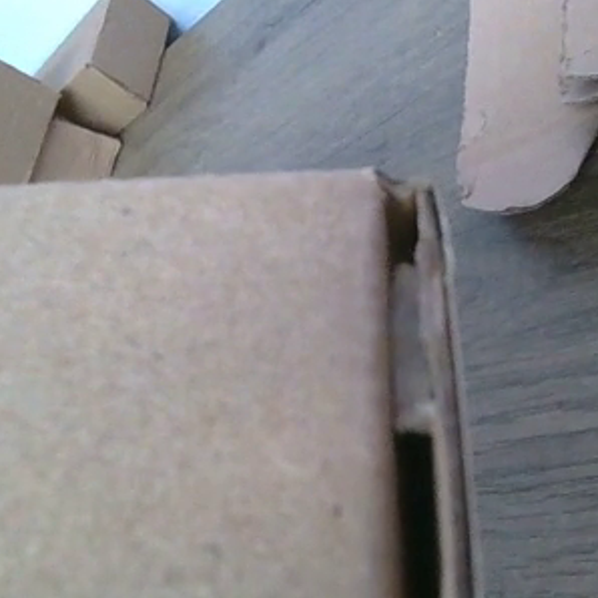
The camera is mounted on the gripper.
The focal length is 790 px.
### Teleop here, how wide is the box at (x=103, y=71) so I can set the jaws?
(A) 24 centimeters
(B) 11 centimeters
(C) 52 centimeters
(B)

